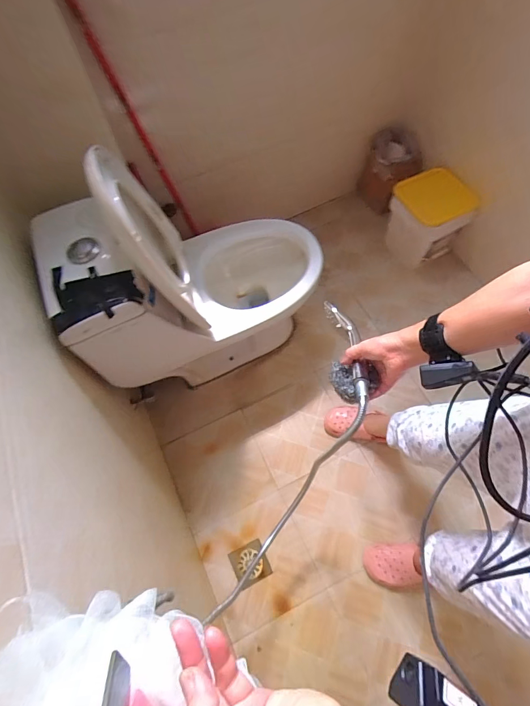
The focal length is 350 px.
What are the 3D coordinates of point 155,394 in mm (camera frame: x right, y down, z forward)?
(-372, 139, 1204)

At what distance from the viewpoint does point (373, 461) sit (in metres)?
1.142

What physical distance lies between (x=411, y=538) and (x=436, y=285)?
2.977ft

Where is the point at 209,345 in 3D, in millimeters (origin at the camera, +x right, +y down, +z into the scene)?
(-146, -20, 928)

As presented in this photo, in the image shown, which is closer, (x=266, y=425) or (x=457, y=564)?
(x=457, y=564)

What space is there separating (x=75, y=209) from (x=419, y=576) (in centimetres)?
124.4

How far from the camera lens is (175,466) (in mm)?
1137

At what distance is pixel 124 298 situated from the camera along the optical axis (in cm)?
69.7

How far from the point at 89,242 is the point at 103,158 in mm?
167

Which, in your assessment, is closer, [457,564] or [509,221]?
[457,564]

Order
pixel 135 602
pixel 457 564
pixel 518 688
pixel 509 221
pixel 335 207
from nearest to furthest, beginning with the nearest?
pixel 135 602 → pixel 457 564 → pixel 518 688 → pixel 509 221 → pixel 335 207

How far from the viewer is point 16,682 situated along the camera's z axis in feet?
0.861

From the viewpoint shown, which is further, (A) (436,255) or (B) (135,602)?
(A) (436,255)

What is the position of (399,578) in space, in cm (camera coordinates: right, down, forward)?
(36.6, 61.6, 96.7)

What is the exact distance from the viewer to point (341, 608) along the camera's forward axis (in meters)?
0.991

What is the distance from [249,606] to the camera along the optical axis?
1003 millimetres

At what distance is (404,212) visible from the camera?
129.7 centimetres

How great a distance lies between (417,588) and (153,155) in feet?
4.811

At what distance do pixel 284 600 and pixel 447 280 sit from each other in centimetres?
122.9

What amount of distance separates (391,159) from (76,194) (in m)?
1.126

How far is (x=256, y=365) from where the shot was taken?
1290mm

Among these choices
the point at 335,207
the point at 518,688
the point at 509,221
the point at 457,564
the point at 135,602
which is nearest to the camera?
the point at 135,602

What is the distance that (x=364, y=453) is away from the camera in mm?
1149
